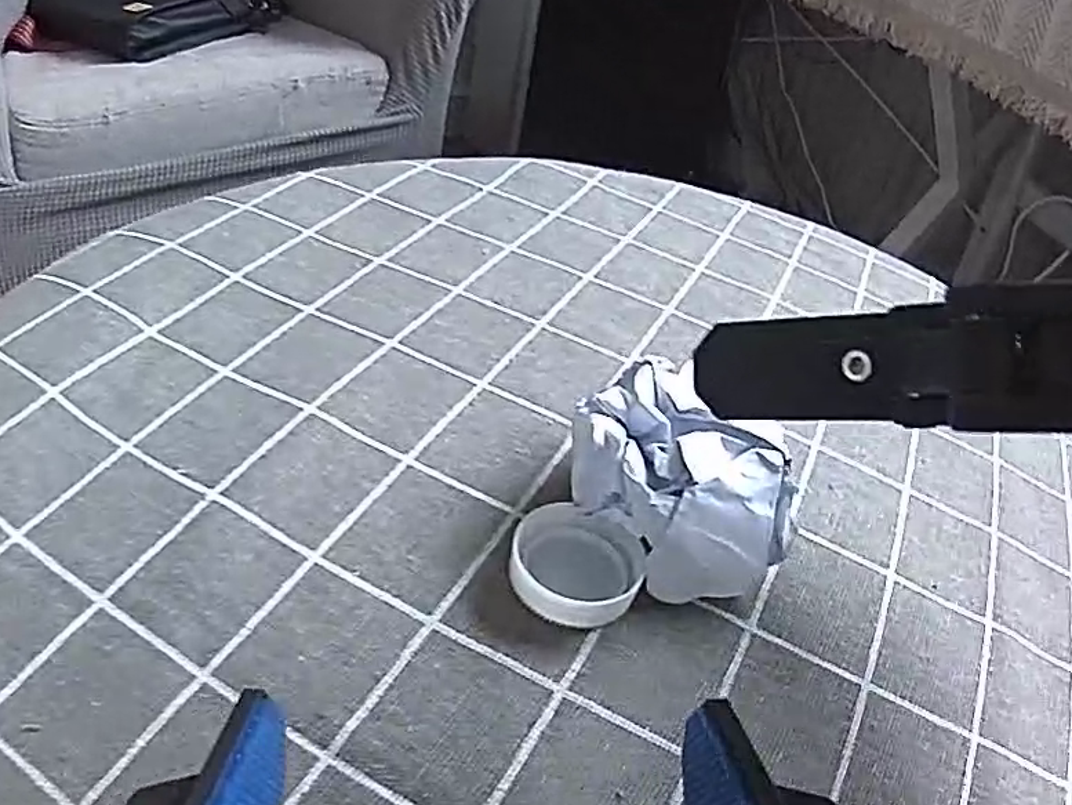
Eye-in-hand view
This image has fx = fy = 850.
- the small white cap real width: 3.1 centimeters
- viewer distance to the grey armchair: 78.8 centimeters
- 3D distance between the grey armchair seen at 44,151 and the small white cap seen at 573,568: 86.9 centimeters
